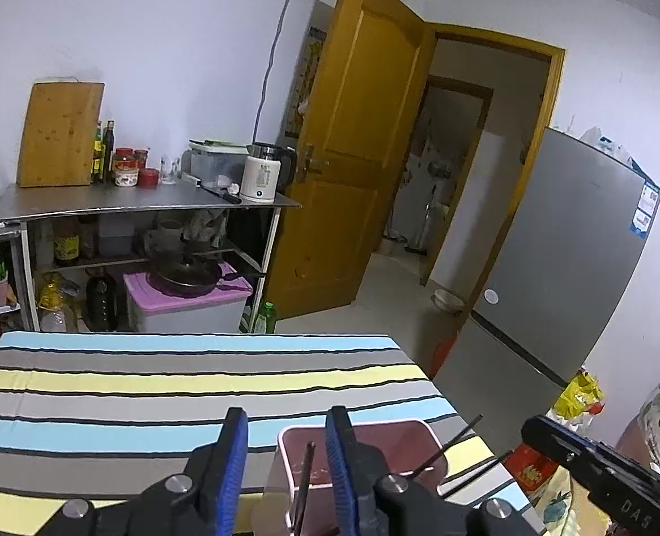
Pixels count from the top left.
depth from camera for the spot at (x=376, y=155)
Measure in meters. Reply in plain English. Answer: The spot at (x=376, y=155) has a depth from the camera of 1.909 meters.
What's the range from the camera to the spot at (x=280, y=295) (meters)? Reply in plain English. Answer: From the viewpoint of this photo, the spot at (x=280, y=295) is 1.853 meters away.
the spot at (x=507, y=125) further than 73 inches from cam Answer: yes
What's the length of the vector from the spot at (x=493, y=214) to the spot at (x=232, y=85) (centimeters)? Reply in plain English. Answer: The spot at (x=493, y=214) and the spot at (x=232, y=85) are 229.6 centimeters apart.
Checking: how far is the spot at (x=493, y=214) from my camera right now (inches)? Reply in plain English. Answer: The spot at (x=493, y=214) has a depth from the camera of 109.7 inches.
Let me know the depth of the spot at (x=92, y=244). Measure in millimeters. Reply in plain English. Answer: The spot at (x=92, y=244) is at a depth of 1223 millimeters.
